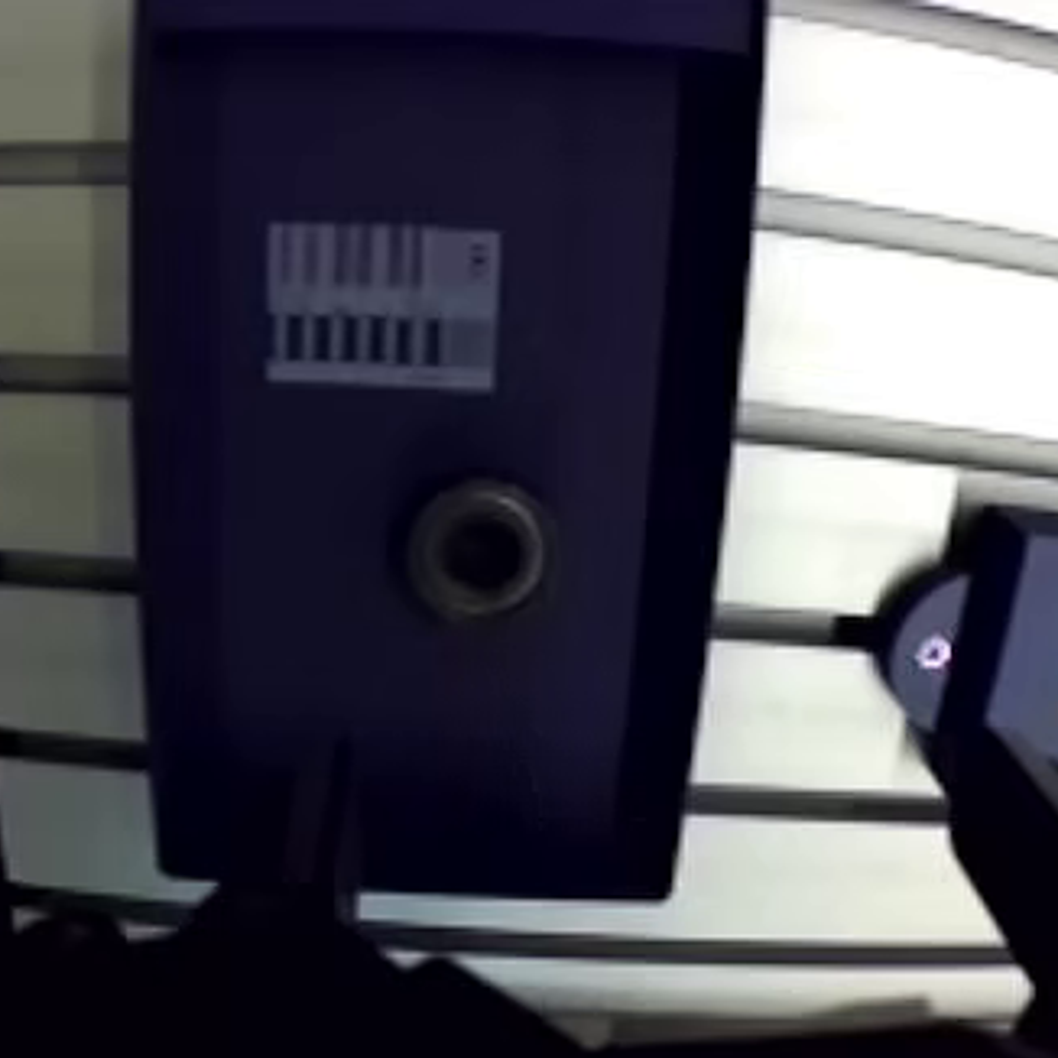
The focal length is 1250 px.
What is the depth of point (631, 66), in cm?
24.3
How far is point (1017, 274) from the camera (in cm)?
26.3
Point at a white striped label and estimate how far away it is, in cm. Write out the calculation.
Pixel: (381, 287)
Opposite edges: (267, 308), (498, 308)
Size in pixels = 498 − 267 = 231 px
Real size ≈ 5.0 cm
Distance from the camera = focal length × real size / size in pixels = 1250 × 5.0 / 231 = 27.1 cm
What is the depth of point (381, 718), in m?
0.303
